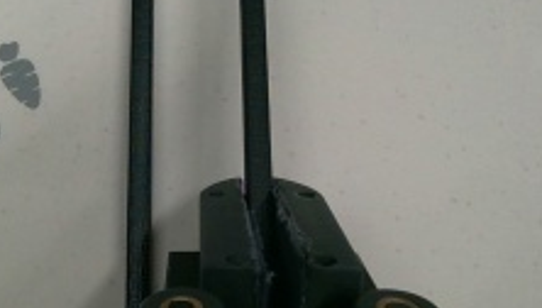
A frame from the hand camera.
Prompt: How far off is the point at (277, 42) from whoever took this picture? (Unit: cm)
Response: 14.3

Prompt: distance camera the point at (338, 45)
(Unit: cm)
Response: 14.5

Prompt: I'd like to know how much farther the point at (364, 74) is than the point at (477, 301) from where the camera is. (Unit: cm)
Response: 2.2

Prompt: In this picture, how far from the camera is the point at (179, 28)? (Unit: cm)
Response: 14.0

